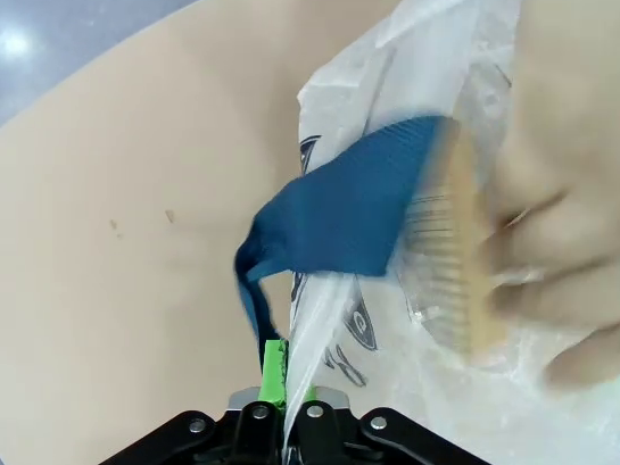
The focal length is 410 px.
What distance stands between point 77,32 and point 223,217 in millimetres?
1372

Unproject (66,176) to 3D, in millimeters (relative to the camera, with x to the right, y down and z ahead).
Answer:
(-247, -60, 367)

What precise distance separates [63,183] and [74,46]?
4.058 ft

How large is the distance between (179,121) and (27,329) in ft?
0.908

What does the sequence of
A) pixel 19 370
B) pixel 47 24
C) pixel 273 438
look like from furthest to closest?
pixel 47 24
pixel 19 370
pixel 273 438

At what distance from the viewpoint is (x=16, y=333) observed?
0.363 m

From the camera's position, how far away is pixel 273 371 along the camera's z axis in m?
0.123

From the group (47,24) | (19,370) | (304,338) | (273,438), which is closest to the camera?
(273,438)

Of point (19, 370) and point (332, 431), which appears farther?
point (19, 370)

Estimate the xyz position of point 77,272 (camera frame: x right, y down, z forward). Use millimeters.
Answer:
(-233, 37, 367)

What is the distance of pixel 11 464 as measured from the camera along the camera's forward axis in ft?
1.179

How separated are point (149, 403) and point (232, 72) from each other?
33.8 cm

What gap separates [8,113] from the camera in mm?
1227

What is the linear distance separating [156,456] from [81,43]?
62.50 inches

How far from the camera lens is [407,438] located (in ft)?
0.302

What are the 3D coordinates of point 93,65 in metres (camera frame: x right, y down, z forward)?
(-0.225, -0.180, 0.368)

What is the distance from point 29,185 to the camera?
365 millimetres

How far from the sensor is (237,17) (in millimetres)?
372

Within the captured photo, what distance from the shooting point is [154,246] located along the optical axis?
0.369 m

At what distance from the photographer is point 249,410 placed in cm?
10.0

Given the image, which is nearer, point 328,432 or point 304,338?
point 328,432

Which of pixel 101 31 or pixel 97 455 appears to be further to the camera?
pixel 101 31
